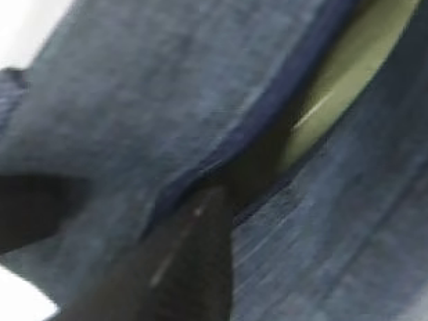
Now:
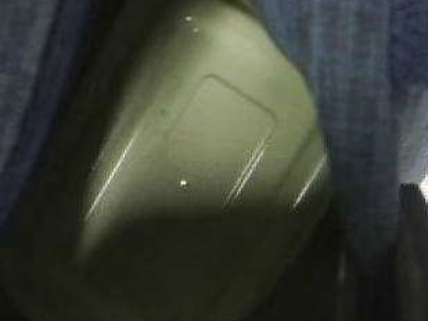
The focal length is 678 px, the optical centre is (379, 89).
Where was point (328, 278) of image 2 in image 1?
on the gripper
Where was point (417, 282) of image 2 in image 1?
on the gripper
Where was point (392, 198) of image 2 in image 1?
on the gripper
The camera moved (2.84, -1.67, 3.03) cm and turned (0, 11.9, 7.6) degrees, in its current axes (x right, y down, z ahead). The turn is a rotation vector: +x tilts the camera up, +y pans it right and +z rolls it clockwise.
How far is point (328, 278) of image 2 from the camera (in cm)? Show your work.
Same point in image 1: it moves with the camera, so can't triangulate
Estimated depth ~ 8.6 cm
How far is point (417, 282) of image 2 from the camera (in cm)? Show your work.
Same point in image 1: it moves with the camera, so can't triangulate
Estimated depth ~ 8.6 cm
